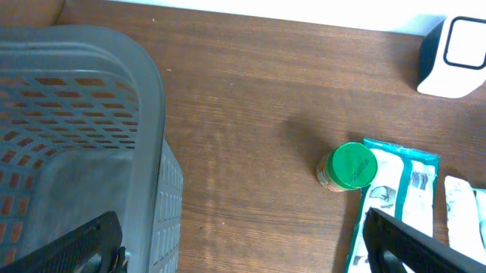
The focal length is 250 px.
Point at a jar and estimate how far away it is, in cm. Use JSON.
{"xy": [348, 166], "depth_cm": 35.4}
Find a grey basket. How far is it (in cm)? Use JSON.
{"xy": [88, 162], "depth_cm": 41.4}
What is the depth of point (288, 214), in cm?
41.3
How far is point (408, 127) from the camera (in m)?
0.461
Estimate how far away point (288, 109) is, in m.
0.469
